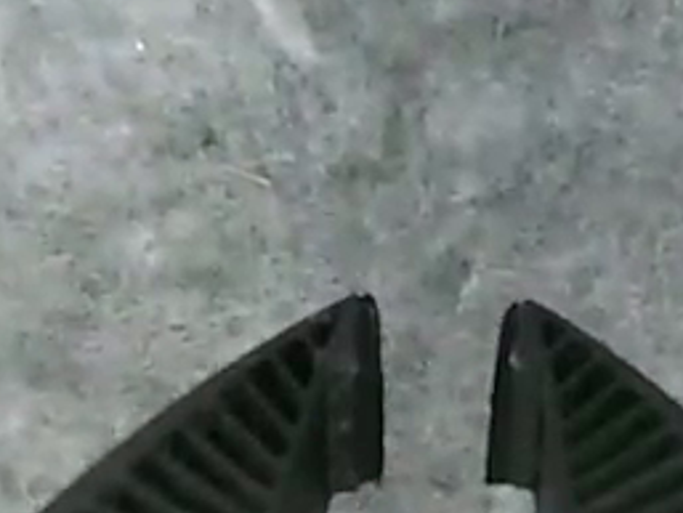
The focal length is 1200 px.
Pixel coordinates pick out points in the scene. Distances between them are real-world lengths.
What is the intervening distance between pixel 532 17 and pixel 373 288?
0.123ft

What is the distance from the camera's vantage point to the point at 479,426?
0.149m

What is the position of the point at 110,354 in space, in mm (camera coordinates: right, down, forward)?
(-28, 12, 150)

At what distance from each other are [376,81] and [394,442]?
0.044 metres

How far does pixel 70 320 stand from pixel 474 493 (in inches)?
2.09

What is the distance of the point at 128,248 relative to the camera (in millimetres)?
147

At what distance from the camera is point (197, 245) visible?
0.479 feet

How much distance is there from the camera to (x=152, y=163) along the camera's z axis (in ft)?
0.473

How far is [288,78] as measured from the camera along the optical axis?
141 mm

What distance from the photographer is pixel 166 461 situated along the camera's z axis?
0.348ft

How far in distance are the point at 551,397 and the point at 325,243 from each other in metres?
0.040

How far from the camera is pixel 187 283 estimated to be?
0.147 metres

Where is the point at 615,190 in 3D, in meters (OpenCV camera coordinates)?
(0.033, -0.008, 0.142)

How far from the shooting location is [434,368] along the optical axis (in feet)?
0.484

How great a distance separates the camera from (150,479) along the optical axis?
10.5cm

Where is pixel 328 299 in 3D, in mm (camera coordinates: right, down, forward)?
(-2, 5, 147)

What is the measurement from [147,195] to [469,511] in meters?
0.055
